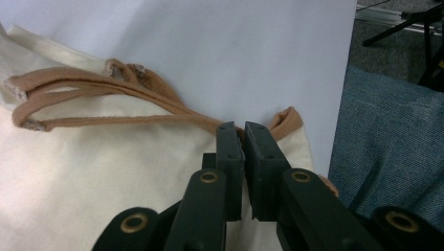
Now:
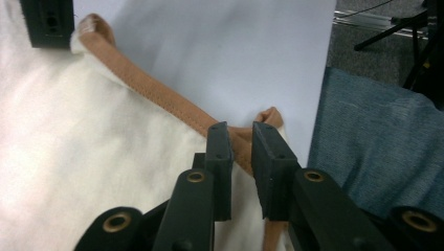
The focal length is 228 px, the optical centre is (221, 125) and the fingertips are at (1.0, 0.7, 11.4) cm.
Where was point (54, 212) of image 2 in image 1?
[61, 220]
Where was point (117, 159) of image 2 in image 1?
[127, 164]
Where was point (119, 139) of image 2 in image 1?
[129, 142]
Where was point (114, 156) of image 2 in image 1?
[124, 160]
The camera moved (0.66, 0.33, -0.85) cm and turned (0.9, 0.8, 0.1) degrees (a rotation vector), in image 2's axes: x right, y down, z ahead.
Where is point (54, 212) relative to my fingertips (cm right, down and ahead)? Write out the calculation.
In image 1: (61, 220)
Lens distortion: small
With the camera's turn undone = (61, 220) rotated by (-0.9, -0.8, -0.1) degrees = (55, 225)
Disparity in y = 225 − 212 = 13 px
Pixels from centre = 225 − 125 = 100 px
Depth = (focal length × move down − pixels from centre × move ahead) / disparity = (228 × 0.33 − 100 × (-0.85)) / 13 = (75.24 − (-85)) / 13 = 160.24 / 13 = 12.3 cm
Right of the camera = (x − centre x) × depth / focal length = (54 − 221) × 12.3 / 228 = -9.0 cm
Down from the camera = (y − centre y) × depth / focal length = (212 − 125) × 12.3 / 228 = 4.7 cm
Offset = (right, down, depth) − fingertips = (-9.0, 4.7, 12.3) − (1.0, 0.7, 11.4) = (-10.0, 4.0, 0.9) cm
Would the fingertips close on that exact spot? no
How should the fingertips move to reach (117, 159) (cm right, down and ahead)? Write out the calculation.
In image 1: (127, 164)
Lens distortion: small
With the camera's turn undone = (127, 164) rotated by (-0.9, -0.8, -0.1) degrees = (123, 168)
Disparity in y = 168 − 159 = 9 px, too small to triangulate
Depth ≈ 12.6 cm
Right of the camera = (x − centre x) × depth / focal length = (117 − 221) × 12.6 / 228 = -5.7 cm
Down from the camera = (y − centre y) × depth / focal length = (159 − 125) × 12.6 / 228 = 1.9 cm
Offset = (right, down, depth) − fingertips = (-5.7, 1.9, 12.6) − (1.0, 0.7, 11.4) = (-6.7, 1.2, 1.2) cm
Would the fingertips close on that exact spot? no
